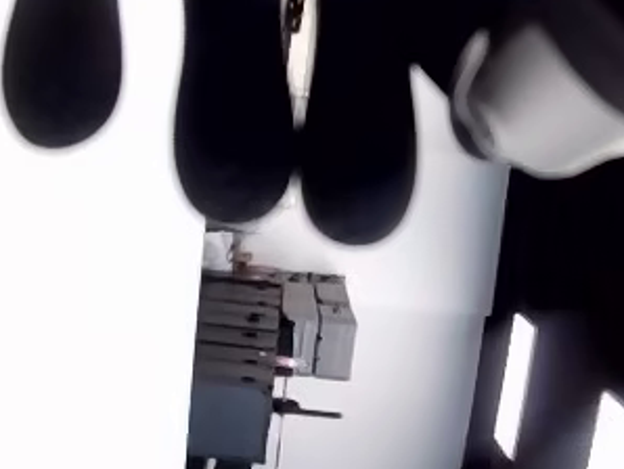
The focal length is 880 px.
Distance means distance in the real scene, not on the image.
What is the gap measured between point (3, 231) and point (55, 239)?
52 mm

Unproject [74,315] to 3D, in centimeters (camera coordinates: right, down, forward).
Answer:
(-8.2, 2.9, 29.5)

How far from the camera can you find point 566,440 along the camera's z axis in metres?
3.838

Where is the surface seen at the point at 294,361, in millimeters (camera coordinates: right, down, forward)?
(-77, 533, 3673)

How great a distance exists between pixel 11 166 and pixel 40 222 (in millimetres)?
34

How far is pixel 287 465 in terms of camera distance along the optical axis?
4351 millimetres

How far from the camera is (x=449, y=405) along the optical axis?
440.4 cm

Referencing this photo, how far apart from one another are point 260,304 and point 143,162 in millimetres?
3309

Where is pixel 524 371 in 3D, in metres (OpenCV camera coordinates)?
(1.027, 0.678, 4.165)

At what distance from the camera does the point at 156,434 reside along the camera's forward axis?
0.520 m

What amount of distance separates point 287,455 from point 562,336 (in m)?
1.482

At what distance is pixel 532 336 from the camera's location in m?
4.189

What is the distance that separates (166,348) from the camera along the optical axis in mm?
543

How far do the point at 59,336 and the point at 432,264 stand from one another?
4100 mm

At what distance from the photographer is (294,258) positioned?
431.4 cm

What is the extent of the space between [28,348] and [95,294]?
0.287ft

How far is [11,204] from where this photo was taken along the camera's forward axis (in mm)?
216

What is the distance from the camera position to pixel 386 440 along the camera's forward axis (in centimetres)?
438.6
